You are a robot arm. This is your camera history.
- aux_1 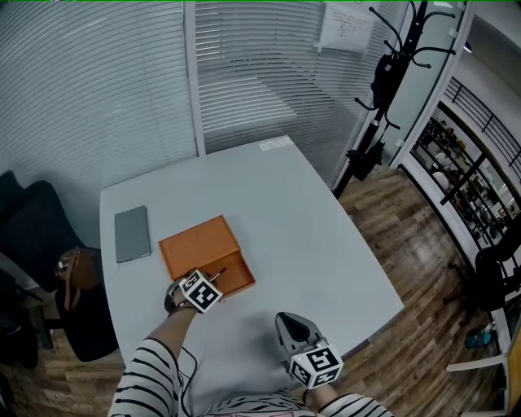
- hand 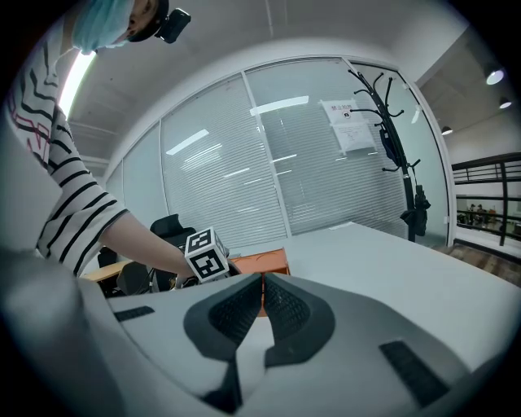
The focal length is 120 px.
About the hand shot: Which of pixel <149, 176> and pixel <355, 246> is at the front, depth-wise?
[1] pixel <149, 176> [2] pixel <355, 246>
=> [2]
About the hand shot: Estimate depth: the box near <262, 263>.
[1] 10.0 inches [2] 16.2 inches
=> [2]
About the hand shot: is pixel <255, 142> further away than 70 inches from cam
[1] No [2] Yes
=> [1]
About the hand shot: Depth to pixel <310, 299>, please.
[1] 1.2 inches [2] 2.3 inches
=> [2]
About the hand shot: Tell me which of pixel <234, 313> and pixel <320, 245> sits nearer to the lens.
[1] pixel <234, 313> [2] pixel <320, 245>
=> [1]
